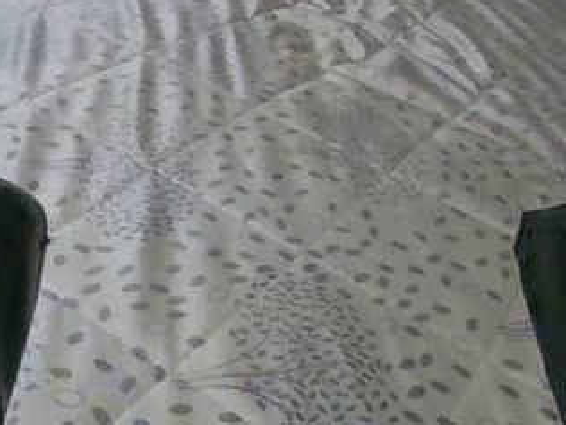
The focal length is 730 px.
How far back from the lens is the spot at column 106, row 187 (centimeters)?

approx. 37.5 centimeters

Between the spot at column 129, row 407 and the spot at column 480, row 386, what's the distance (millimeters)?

approx. 150 millimeters

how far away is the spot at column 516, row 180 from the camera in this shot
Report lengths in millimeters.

approx. 469 millimeters

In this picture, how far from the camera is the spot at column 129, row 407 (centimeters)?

approx. 27.3 centimeters

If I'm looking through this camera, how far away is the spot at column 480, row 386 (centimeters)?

approx. 32.2 centimeters

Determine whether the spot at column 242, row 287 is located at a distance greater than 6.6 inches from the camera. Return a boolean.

true

